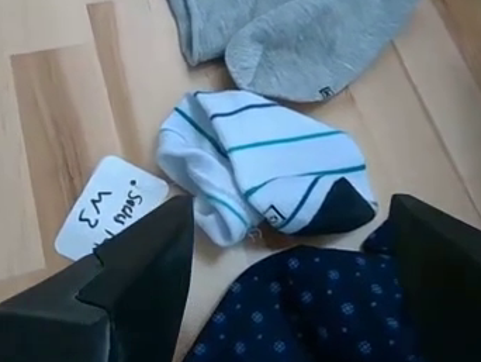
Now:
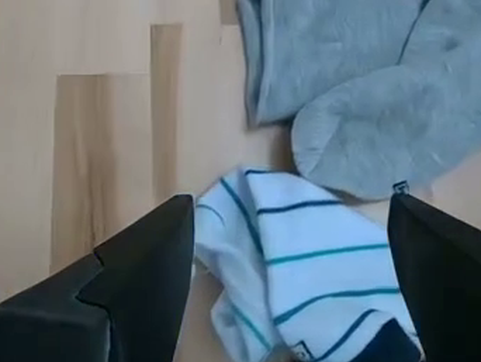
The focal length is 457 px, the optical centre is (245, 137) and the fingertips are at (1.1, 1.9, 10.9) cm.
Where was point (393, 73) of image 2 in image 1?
[297, 3]
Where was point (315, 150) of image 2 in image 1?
[248, 69]
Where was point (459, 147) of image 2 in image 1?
[364, 55]
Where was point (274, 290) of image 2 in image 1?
[239, 171]
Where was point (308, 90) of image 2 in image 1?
[232, 28]
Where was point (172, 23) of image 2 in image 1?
[104, 1]
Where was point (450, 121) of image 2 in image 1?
[352, 37]
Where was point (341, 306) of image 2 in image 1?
[298, 178]
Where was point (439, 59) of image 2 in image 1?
out of view
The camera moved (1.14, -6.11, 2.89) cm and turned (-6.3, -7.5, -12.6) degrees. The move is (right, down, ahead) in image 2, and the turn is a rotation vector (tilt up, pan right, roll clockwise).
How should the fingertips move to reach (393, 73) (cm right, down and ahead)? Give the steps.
Same point in image 1: (297, 3)
Lens distortion: small
Corrected for the turn = (297, 3) rotated by (6.3, 7.5, 12.6) degrees = (398, -35)
Disparity in y = -35 - 73 = -108 px
Pixels from centre = -35 - 137 = -172 px
Depth = (focal length * move down - pixels from centre * move ahead) / disparity = (457 * (-6.11) - (-172) * 2.89) / (-108) = (-2792.27 - (-497.08)) / (-108) = -2295.19 / (-108) = 21.3 cm
Right of the camera = (x - centre x) * depth / focal length = (393 - 245) * 21.3 / 457 = 6.9 cm
Down from the camera = (y - centre y) * depth / focal length = (73 - 137) * 21.3 / 457 = -3.0 cm
From the fingertips = (right, down, depth) - fingertips = (6.9, -3.0, 21.3) - (1.1, 1.9, 10.9) = (5.8, -4.9, 10.4) cm
Would the fingertips close on that exact spot? no
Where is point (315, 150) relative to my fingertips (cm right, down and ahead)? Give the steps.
Same point in image 1: (248, 69)
Lens distortion: small
Corrected for the turn = (248, 69) rotated by (6.3, 7.5, 12.6) degrees = (330, 25)
Disparity in y = 25 - 150 = -125 px
Pixels from centre = 25 - 137 = -112 px
Depth = (focal length * move down - pixels from centre * move ahead) / disparity = (457 * (-6.11) - (-112) * 2.89) / (-125) = (-2792.27 - (-323.68)) / (-125) = -2468.59 / (-125) = 19.7 cm
Right of the camera = (x - centre x) * depth / focal length = (315 - 245) * 19.7 / 457 = 3.0 cm
Down from the camera = (y - centre y) * depth / focal length = (150 - 137) * 19.7 / 457 = 0.6 cm
From the fingertips = (right, down, depth) - fingertips = (3.0, 0.6, 19.7) - (1.1, 1.9, 10.9) = (1.9, -1.3, 8.8) cm
Would the fingertips close on that exact spot? no
